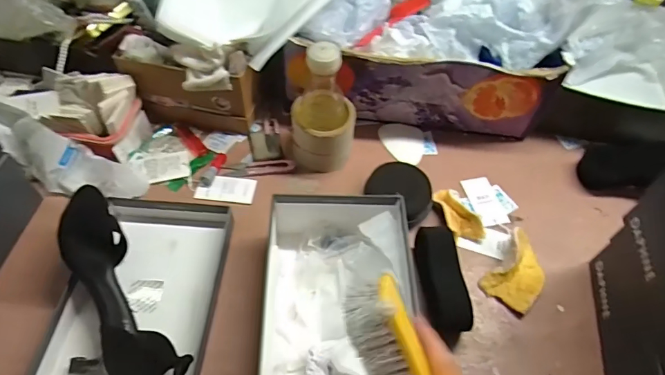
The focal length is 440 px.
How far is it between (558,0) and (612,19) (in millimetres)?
201

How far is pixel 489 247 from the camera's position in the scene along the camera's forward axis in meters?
0.579

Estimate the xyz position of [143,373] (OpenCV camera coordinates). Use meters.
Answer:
(-0.192, 0.188, 0.445)

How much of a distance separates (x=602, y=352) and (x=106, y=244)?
60.0cm

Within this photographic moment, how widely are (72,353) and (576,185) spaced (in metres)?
0.690

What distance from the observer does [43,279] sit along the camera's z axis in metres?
0.560

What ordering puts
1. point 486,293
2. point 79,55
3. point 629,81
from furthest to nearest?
1. point 629,81
2. point 79,55
3. point 486,293

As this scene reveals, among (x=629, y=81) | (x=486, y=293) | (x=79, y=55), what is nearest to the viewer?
(x=486, y=293)

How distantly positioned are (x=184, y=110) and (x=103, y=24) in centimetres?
16.7

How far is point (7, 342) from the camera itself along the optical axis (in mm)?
511

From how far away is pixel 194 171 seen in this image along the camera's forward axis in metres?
0.622

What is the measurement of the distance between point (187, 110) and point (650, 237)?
60.6cm

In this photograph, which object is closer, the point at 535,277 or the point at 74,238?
the point at 74,238

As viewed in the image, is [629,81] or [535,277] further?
[629,81]

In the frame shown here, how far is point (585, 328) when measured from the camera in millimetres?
530

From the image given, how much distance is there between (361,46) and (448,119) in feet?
0.575

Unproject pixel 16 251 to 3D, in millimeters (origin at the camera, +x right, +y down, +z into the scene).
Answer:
(-399, 81, 554)

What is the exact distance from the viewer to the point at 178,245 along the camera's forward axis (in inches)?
22.00

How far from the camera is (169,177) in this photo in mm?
618

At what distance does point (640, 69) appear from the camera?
30.62 inches

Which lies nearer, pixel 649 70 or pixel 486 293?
pixel 486 293

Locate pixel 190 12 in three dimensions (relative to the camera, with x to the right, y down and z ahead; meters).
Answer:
(-0.191, -0.236, 0.592)

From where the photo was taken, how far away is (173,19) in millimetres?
570
